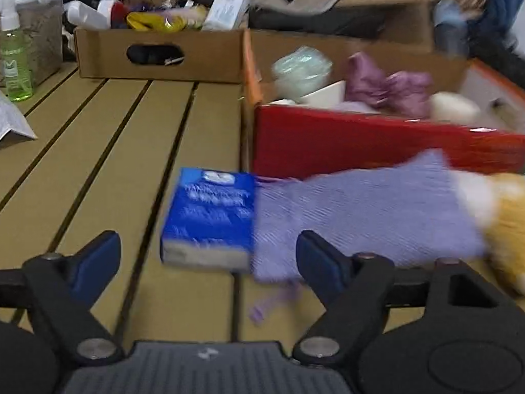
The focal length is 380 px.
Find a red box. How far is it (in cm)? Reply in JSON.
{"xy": [391, 137], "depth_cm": 24.8}
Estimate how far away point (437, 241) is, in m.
0.179
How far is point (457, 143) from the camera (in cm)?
24.7
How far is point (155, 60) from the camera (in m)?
0.459
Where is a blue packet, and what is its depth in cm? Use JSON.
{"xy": [210, 219], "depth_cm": 21.9}
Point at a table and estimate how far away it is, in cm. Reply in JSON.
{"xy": [9, 209], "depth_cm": 25.0}
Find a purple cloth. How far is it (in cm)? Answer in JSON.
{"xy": [361, 224], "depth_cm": 20.3}
